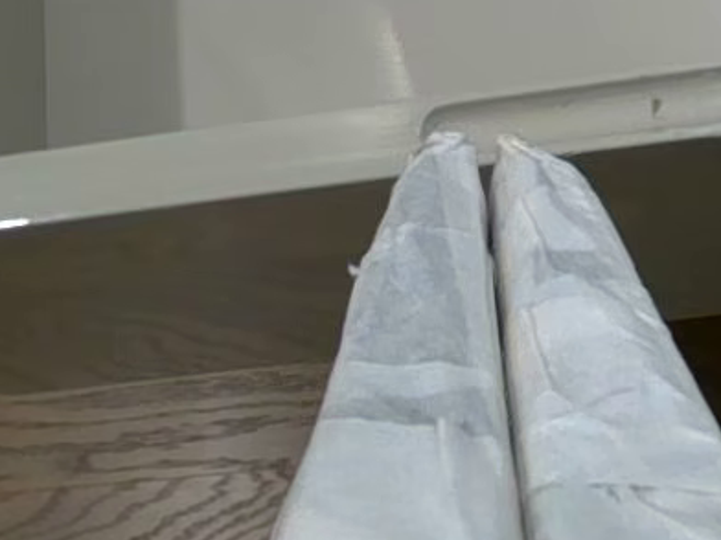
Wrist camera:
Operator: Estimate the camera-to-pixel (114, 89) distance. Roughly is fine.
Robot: about 21 inches
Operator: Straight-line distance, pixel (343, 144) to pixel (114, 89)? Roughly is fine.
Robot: about 11 inches
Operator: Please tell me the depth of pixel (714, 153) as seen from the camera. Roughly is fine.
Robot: about 11 inches
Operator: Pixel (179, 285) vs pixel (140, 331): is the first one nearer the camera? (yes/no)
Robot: yes
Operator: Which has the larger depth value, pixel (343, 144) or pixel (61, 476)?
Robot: pixel (61, 476)
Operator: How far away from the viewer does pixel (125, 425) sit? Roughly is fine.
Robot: about 36 inches
